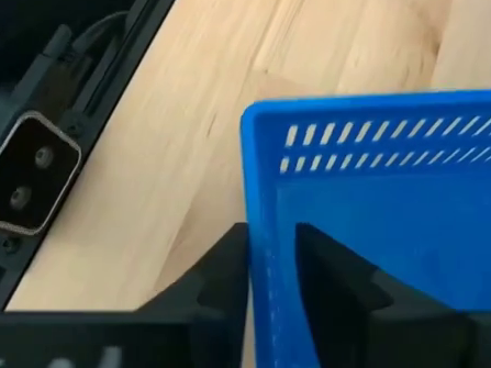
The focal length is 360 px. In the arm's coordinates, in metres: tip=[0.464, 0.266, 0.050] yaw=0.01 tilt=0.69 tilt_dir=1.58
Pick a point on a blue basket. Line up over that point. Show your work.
Blue basket: at (444, 178)
Where the gripper would land: (276, 235)
Gap right in the image ~ 0.084 m
Gap up in the image ~ 0.034 m
Image right, in the arm's axes = (cos(yaw), sin(yaw)) = (cos(0.01), sin(0.01)) = (1.000, 0.010)
Image up, in the arm's axes = (-sin(yaw), cos(yaw)) = (-0.010, 1.000)
Move = gap right * image right + gap up * image up = 0.084 * (1.000, 0.010) + 0.034 * (-0.010, 1.000) = (0.084, 0.035) m
New position = tip + move = (0.464, 0.266) + (0.084, 0.035) = (0.548, 0.301) m
Length of the move = sqrt(0.084**2 + 0.035**2) = 0.091 m
Already lined up (within 0.02 m)? 0.091 >= 0.02, so no
